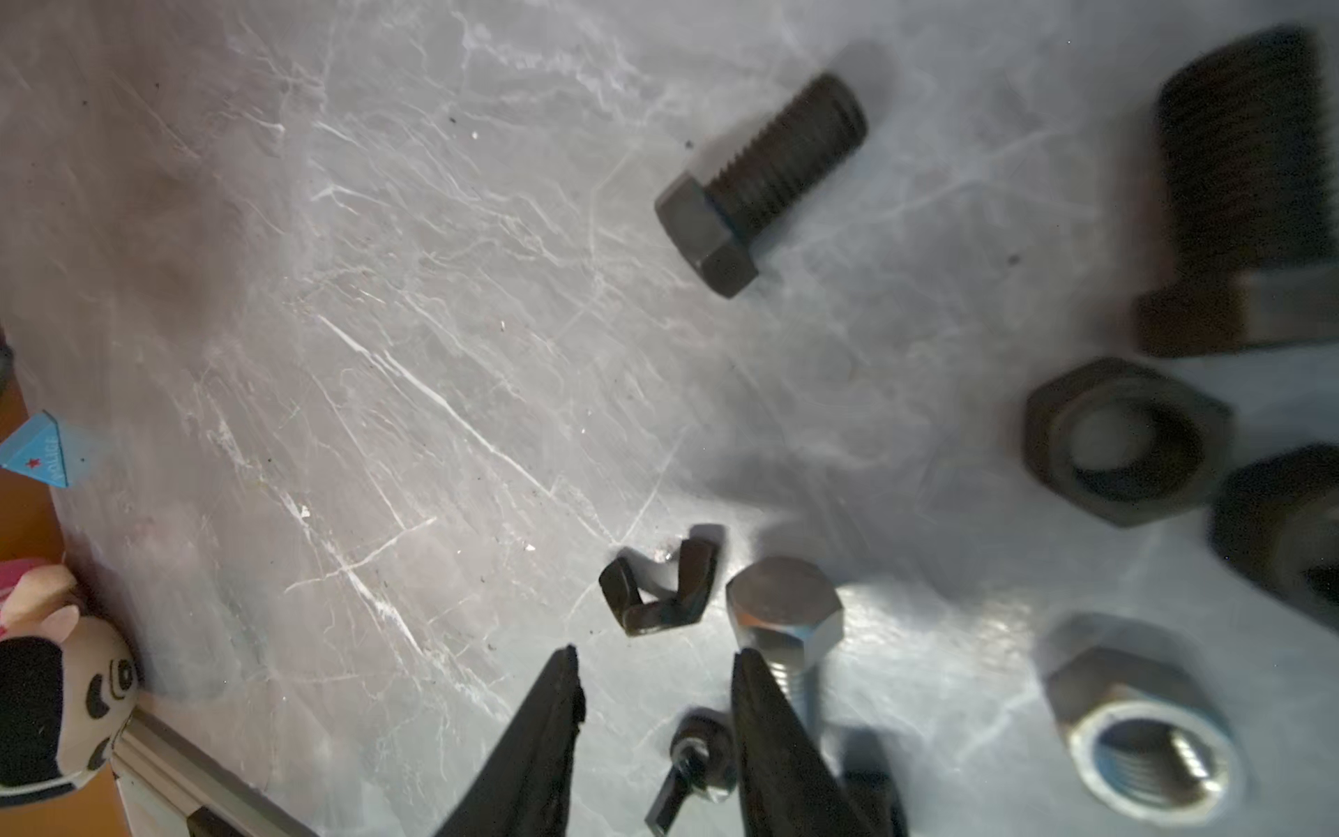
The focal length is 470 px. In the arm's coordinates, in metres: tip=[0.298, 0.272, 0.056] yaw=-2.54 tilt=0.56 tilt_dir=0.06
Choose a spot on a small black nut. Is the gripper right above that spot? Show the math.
Small black nut: at (1137, 492)
Spot straight below the gripper: (704, 595)
Error right in the picture ≈ 0.078 m
Error up in the picture ≈ 0.039 m
Picture right, in the arm's axes = (cos(yaw), sin(yaw)) = (cos(-2.54), sin(-2.54)) = (-0.824, -0.566)
Picture up, in the arm's axes = (-sin(yaw), cos(yaw)) = (0.566, -0.824)
Move = error right * picture right + error up * picture up = 0.078 * (-0.824, -0.566) + 0.039 * (0.566, -0.824) = (-0.042, -0.076) m
New position = tip + move = (0.298, 0.272) + (-0.042, -0.076) = (0.256, 0.196) m
Length of the move = sqrt((-0.042)^2 + (-0.076)^2) = 0.087 m
Lined up (within 0.02 m)? 0.087 >= 0.02, so no
